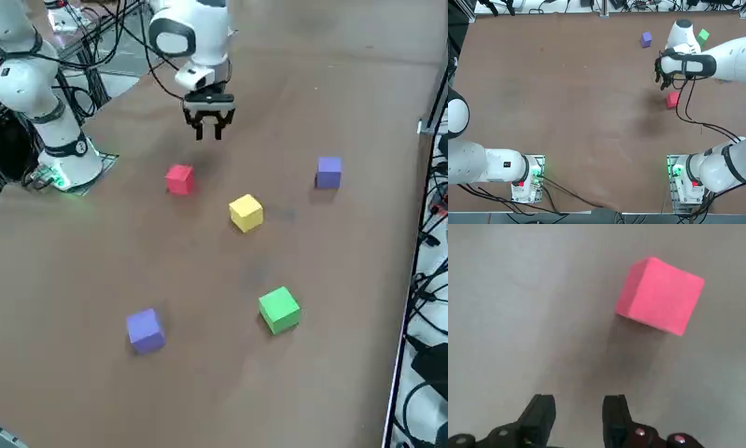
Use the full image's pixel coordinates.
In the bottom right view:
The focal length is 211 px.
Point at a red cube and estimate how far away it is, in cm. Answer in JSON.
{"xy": [660, 295], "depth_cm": 20.1}
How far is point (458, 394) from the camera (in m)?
0.244
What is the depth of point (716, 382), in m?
0.295
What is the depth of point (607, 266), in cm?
24.5
